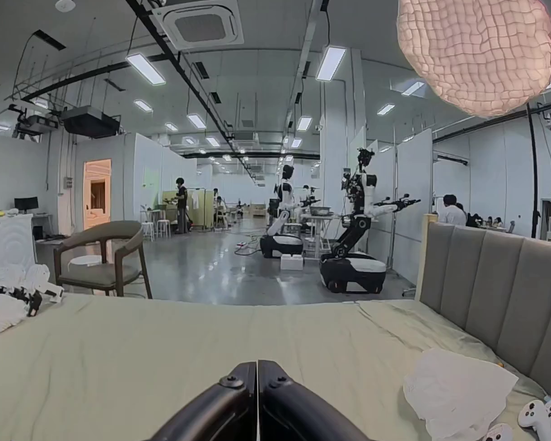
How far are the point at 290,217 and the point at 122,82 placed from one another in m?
6.027

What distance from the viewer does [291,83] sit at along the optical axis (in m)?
6.652

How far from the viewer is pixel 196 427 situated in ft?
0.176

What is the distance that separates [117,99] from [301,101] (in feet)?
17.580

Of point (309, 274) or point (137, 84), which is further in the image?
point (137, 84)

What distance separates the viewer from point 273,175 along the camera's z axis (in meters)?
7.681

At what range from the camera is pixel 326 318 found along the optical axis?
865mm

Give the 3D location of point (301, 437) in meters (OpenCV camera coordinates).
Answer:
(0.009, 0.063, 0.057)

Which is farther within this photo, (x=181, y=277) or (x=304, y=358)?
(x=181, y=277)

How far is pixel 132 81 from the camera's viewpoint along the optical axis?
18.819ft

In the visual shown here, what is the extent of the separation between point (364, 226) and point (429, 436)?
8.066ft

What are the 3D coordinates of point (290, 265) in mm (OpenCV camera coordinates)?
(204, 620, 3479)

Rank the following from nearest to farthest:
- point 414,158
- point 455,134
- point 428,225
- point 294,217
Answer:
1. point 428,225
2. point 414,158
3. point 294,217
4. point 455,134

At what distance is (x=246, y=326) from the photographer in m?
0.786

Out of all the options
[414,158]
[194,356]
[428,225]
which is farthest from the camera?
[414,158]

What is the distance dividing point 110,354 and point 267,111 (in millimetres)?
8195

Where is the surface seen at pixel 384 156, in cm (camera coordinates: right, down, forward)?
(166.3, -101.0, 368.5)

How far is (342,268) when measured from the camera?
250.3 cm

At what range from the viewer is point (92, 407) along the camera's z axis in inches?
12.80

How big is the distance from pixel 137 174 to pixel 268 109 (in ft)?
14.368

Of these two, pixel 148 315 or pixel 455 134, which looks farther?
pixel 455 134

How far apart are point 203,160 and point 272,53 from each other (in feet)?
12.231

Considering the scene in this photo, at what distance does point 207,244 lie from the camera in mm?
5409
